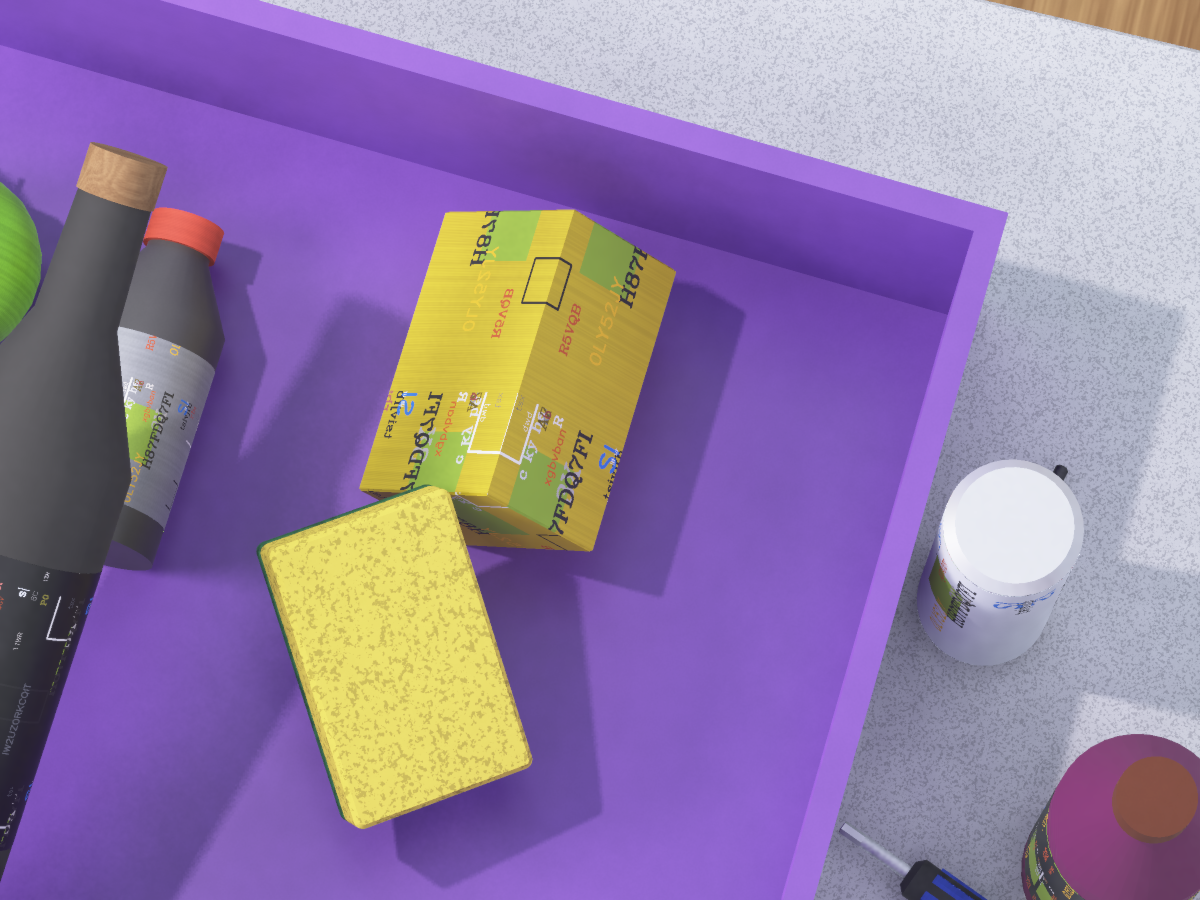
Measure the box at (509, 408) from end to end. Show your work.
Real span ≈ 14.5 cm
Opposite edges: (468, 544), (571, 209)
Span in the image = √((571 - 468)² + (544 - 209)²) = 350 px
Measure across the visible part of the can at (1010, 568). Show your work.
Real span ≈ 5.2 cm
Opposite edges: (937, 532), (1060, 592)
Span in the image = √((1060 - 937)² + (592 - 532)²) = 137 px
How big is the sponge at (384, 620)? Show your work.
Real span ≈ 11.7 cm
Opposite edges: (349, 511), (441, 799)
Span in the image = √((441 - 349)² + (799 - 511)²) = 302 px
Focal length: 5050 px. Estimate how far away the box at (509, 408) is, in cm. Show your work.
Distance from the camera = focal length × real span / span in the image = 5050 × 14.5 / 350 = 209.2 cm
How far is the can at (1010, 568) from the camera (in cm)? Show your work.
Distance from the camera = focal length × real span / span in the image = 5050 × 5.2 / 137 = 191.7 cm
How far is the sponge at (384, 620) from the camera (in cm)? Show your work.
Distance from the camera = focal length × real span / span in the image = 5050 × 11.7 / 302 = 195.6 cm
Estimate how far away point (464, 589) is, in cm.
193.4
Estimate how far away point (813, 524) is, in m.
2.029
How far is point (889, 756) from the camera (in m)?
2.009
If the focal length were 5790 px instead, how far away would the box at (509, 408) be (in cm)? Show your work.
Distance from the camera = focal length × real span / span in the image = 5790 × 14.5 / 350 = 239.9 cm
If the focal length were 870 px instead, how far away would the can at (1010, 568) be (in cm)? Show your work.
Distance from the camera = focal length × real span / span in the image = 870 × 5.2 / 137 = 33.0 cm
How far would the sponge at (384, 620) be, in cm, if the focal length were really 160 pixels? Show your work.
Distance from the camera = focal length × real span / span in the image = 160 × 11.7 / 302 = 6.2 cm
